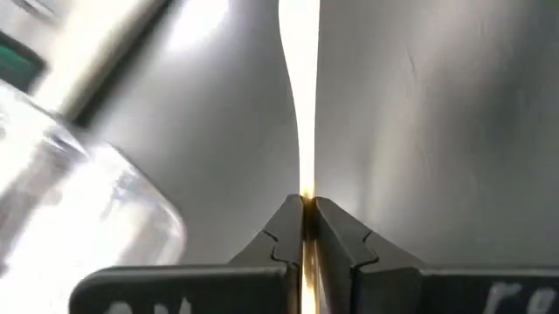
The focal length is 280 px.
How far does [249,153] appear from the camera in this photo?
211mm

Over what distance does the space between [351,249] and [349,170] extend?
4.68 inches

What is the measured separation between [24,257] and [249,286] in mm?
314

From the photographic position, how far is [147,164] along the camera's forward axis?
24.1 cm

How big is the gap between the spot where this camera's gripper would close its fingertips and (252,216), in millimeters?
89

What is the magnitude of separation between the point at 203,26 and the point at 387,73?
7.41 inches

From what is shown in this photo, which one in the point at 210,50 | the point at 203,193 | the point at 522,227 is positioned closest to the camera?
the point at 522,227

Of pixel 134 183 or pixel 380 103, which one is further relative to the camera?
pixel 134 183

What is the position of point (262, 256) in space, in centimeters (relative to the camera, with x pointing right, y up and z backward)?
(-0.4, -2.1, -6.1)

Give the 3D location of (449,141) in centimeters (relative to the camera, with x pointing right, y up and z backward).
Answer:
(9.9, 1.1, -16.6)

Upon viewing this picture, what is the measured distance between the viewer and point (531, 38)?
0.562ft

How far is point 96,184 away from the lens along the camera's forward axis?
0.253 meters

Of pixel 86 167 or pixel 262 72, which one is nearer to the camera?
pixel 262 72

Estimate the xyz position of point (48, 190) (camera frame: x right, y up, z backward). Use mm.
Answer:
(-225, -30, -270)

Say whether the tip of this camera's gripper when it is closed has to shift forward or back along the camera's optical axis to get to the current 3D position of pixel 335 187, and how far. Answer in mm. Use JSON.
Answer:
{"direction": "forward", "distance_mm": 70}

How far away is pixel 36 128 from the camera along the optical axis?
0.286 meters

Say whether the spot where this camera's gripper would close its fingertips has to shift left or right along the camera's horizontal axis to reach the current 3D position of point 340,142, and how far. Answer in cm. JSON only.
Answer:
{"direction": "right", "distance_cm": 2.9}

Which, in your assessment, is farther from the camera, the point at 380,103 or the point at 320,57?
the point at 320,57

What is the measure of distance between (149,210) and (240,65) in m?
0.141

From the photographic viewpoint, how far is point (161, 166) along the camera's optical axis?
0.771 feet

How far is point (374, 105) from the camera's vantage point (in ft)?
0.624

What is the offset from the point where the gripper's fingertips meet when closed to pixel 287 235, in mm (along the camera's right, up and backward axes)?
(-9, 0, 38)

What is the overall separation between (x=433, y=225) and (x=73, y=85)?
13.71 inches

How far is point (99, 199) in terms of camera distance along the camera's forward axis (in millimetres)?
245

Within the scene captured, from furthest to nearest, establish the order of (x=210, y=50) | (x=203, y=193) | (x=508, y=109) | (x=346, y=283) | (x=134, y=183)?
1. (x=210, y=50)
2. (x=134, y=183)
3. (x=203, y=193)
4. (x=508, y=109)
5. (x=346, y=283)

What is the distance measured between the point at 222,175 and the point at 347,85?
0.368ft

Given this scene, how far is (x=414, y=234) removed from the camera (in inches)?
6.11
